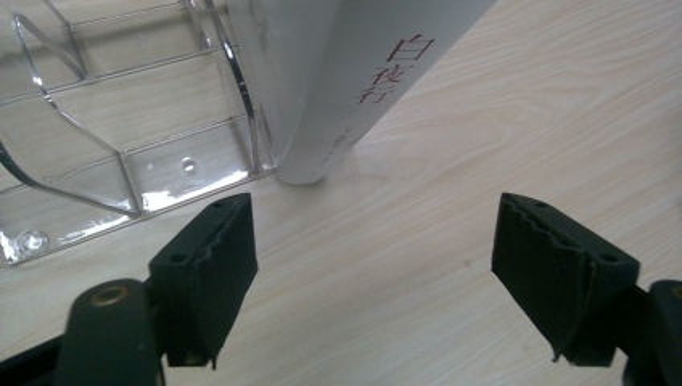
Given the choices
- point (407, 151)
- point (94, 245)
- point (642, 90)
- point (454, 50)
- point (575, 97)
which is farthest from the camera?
point (642, 90)

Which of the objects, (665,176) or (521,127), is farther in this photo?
(665,176)

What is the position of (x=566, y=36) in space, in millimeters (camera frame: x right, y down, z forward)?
(219, -153, 337)

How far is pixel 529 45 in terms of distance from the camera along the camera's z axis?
324mm

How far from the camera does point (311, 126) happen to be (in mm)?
153

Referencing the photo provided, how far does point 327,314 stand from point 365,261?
47 mm

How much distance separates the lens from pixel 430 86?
29.2 centimetres

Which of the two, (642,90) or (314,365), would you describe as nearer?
(314,365)

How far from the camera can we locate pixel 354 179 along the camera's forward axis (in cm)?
26.5

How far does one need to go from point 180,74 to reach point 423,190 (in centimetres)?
19.9

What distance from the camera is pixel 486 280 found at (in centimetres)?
27.8

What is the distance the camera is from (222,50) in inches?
10.08

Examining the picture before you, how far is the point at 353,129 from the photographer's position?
16.2 centimetres

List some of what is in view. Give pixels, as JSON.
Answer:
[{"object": "book", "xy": [338, 81]}]

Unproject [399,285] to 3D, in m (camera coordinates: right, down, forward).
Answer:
(0.044, 0.069, 0.262)

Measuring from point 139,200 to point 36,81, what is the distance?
0.101 metres

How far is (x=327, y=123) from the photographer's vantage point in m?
0.150

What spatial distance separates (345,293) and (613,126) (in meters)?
0.306
